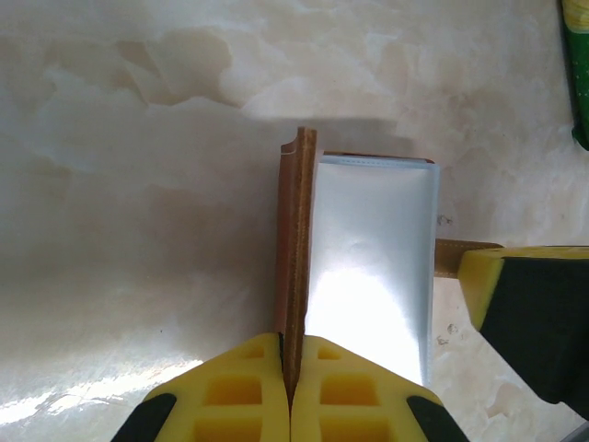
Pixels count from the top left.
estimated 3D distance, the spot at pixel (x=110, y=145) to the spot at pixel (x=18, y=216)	1.4 inches
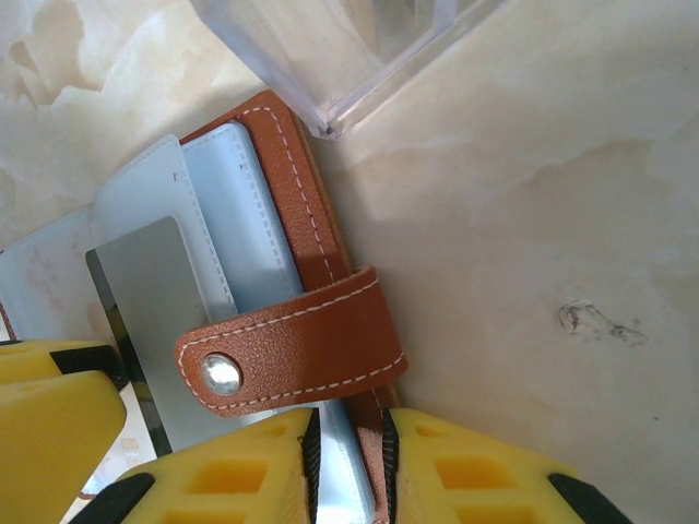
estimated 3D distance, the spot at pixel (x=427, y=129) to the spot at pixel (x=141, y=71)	3.2 inches
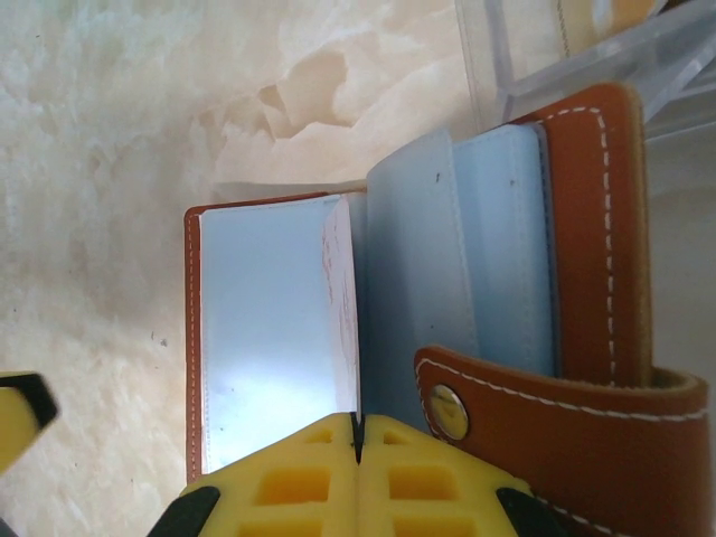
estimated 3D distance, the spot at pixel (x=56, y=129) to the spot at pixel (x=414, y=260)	10.4 inches
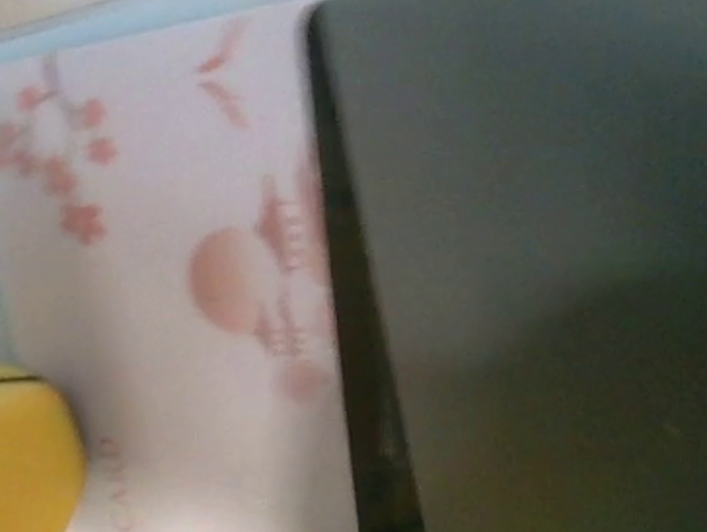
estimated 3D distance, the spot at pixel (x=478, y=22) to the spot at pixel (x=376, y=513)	2.1 inches
